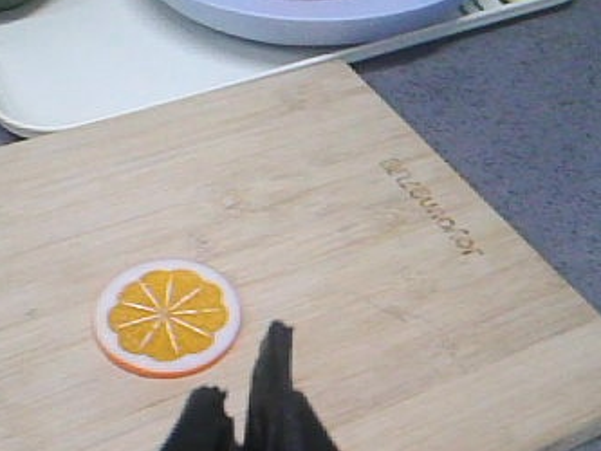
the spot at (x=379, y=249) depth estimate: 0.38 m.
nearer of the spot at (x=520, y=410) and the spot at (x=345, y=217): The spot at (x=520, y=410).
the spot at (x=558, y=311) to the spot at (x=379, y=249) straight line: 0.08 m.
